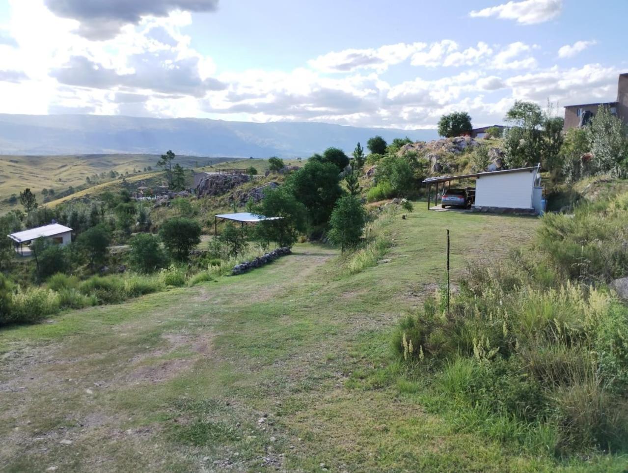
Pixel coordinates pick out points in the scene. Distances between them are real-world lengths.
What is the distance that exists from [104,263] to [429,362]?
1665 inches

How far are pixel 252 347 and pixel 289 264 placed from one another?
426 inches

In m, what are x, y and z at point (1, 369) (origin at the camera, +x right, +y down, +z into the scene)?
(-4.44, 1.89, 6.20)

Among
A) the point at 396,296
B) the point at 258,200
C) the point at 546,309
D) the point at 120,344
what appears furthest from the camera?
the point at 258,200

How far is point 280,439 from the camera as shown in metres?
4.36

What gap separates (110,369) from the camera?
626cm

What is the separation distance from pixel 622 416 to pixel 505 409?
103 cm

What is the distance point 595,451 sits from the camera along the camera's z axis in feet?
13.1

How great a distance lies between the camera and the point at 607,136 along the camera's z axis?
83.3ft

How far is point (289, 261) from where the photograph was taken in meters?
18.6

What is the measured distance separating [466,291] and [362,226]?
1236 cm

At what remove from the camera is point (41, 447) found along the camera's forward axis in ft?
13.9

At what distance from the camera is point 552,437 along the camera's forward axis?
163 inches

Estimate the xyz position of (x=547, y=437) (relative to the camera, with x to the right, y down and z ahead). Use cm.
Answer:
(221, 190, 414)

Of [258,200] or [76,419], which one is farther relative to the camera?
[258,200]

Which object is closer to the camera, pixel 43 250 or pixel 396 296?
pixel 396 296

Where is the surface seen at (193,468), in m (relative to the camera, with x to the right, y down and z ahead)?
(-1.08, 2.07, 3.91)

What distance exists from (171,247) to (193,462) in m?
27.6

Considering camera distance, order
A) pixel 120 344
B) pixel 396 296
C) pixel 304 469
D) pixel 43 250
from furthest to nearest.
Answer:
pixel 43 250 > pixel 396 296 > pixel 120 344 > pixel 304 469

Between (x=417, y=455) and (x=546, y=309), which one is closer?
(x=417, y=455)

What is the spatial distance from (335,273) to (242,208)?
39.6 m

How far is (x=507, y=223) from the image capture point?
20297 millimetres

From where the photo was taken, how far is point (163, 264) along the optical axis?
27.2m
